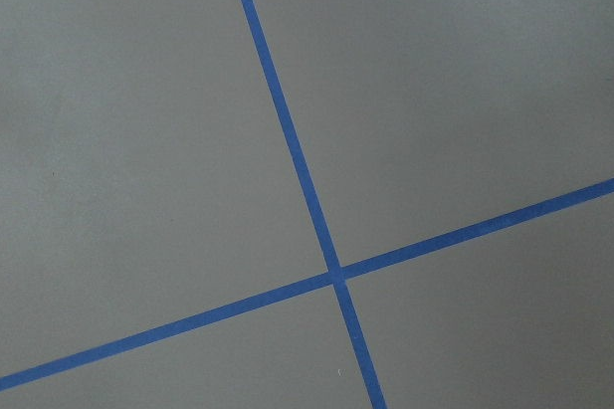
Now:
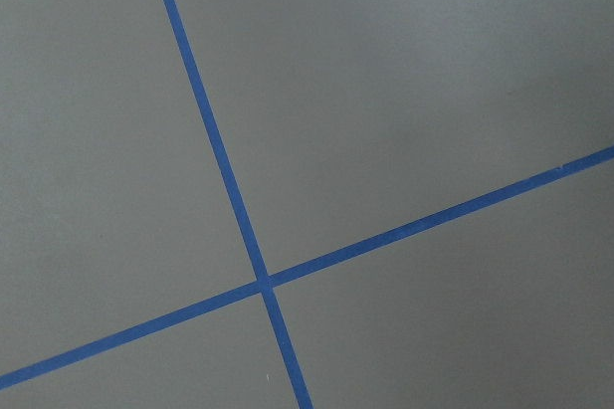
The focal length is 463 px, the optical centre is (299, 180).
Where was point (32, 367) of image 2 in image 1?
[103, 348]
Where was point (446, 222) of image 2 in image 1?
[535, 218]
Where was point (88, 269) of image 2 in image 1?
[158, 252]
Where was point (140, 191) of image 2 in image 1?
[211, 176]
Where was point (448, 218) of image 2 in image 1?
[537, 213]
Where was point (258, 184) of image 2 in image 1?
[331, 172]
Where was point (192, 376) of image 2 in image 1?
[261, 366]
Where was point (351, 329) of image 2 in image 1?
[428, 328]
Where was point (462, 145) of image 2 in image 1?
[554, 135]
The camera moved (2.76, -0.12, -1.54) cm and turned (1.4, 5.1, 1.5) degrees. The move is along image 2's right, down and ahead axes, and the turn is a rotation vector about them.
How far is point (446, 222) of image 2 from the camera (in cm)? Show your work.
Match in image 1: (535, 218)
Lens distortion: small
With the camera's turn undone = (535, 218) rotated by (-1.4, -5.1, -1.5) degrees = (487, 222)
Disparity in x = 487 - 446 = 41 px
Pixels from centre = 487 - 299 = 188 px
Depth = (focal length * move right - pixels from centre * move ahead) / disparity = (463 * 2.76 - 188 * (-1.54)) / 41 = (1277.88 - (-289.52)) / 41 = 1567.4 / 41 = 38.2 cm
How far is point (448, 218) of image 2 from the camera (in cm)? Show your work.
Match in image 1: (537, 213)
Lens distortion: small
With the camera's turn undone = (537, 213) rotated by (-1.4, -5.1, -1.5) degrees = (488, 217)
Disparity in x = 488 - 448 = 40 px
Pixels from centre = 488 - 299 = 189 px
Depth = (focal length * move right - pixels from centre * move ahead) / disparity = (463 * 2.76 - 189 * (-1.54)) / 40 = (1277.88 - (-291.06)) / 40 = 1568.94 / 40 = 39.2 cm
